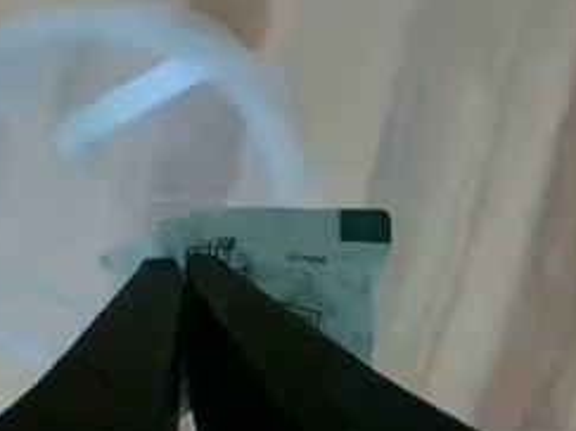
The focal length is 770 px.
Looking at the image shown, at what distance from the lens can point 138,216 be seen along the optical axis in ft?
0.937

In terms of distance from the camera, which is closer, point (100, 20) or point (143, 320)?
point (143, 320)

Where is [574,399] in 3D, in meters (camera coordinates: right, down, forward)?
(0.100, 0.065, 0.310)

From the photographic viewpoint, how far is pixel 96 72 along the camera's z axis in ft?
0.857

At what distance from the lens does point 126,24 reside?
17.5cm

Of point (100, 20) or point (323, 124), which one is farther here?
point (323, 124)

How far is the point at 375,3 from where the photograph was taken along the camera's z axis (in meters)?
0.252

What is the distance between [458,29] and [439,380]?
0.132 m

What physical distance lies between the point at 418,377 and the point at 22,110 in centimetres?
17.9

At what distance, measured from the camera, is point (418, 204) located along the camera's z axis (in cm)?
28.0

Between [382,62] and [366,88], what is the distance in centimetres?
1.0

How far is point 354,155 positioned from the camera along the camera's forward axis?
0.898 ft

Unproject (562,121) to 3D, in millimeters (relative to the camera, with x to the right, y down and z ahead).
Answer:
(85, -31, 266)

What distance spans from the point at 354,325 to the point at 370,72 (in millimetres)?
158

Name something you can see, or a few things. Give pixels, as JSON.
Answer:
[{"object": "clear cup", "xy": [32, 200]}]

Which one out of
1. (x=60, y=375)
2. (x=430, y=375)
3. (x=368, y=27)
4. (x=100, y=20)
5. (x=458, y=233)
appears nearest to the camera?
(x=60, y=375)

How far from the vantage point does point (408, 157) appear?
0.273m

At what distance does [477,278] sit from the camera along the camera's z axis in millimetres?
291
